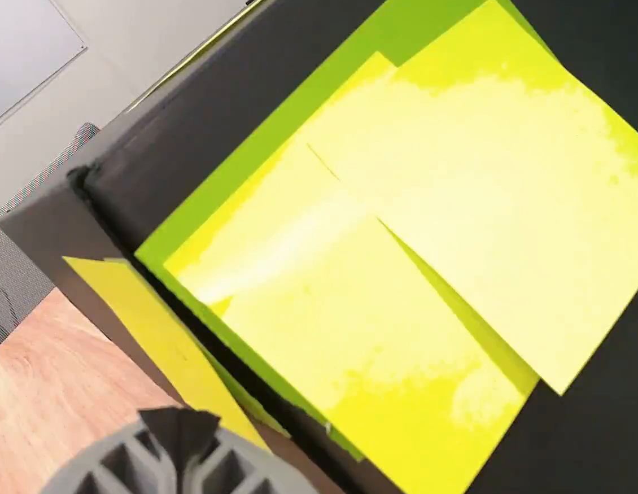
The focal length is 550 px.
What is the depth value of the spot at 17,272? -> 0.92 m
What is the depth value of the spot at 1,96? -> 2.35 m
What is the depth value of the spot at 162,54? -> 2.36 m
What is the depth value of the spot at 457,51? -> 0.15 m
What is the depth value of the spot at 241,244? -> 0.12 m
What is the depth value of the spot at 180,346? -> 0.13 m
